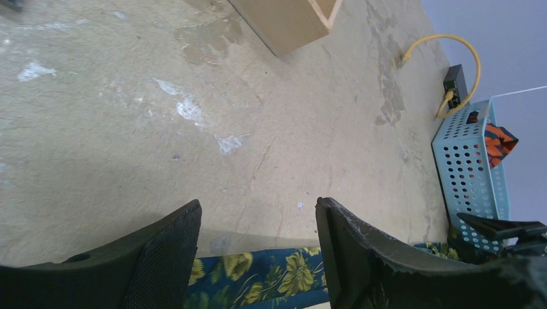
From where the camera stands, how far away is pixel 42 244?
4.62 inches

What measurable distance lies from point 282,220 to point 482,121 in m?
0.435

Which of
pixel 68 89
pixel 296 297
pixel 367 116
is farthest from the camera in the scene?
pixel 367 116

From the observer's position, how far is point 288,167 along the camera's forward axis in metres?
0.233

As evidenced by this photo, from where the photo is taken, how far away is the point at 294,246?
232 millimetres

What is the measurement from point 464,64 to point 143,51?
815mm

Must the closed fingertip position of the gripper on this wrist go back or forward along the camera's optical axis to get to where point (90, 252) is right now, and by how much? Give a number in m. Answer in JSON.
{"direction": "back", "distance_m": 0.066}

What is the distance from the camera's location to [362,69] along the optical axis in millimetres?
345

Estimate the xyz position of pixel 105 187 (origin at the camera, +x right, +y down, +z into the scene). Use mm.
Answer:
(-85, 15, 136)

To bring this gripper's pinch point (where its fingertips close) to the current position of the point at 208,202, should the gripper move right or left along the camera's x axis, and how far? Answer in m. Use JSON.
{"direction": "left", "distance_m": 0.036}

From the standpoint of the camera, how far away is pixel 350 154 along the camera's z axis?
30.7 cm

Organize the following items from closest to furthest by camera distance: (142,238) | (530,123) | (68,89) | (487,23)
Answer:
(142,238) → (68,89) → (487,23) → (530,123)

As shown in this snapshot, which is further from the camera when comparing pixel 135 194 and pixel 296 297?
pixel 296 297

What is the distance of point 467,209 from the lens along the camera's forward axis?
1.707ft

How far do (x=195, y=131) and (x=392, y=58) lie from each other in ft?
1.177

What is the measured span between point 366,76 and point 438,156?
0.280 meters

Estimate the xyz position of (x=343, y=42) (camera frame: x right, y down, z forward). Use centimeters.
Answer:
(7.5, -13.2, 31.6)

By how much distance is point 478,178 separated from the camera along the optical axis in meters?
0.486

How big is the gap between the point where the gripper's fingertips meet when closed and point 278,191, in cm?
7.6

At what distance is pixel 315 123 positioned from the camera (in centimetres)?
26.5

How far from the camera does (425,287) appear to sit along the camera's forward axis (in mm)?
49

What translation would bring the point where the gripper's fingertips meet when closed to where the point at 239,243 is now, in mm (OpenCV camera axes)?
(-19, 35, 43)

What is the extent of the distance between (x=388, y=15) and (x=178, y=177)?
0.412 meters

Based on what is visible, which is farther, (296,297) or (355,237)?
(296,297)

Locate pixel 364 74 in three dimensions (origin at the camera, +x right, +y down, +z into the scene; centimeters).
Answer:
(10.8, -10.3, 34.6)

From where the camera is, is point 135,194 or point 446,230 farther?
point 446,230

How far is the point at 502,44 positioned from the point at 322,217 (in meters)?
0.779
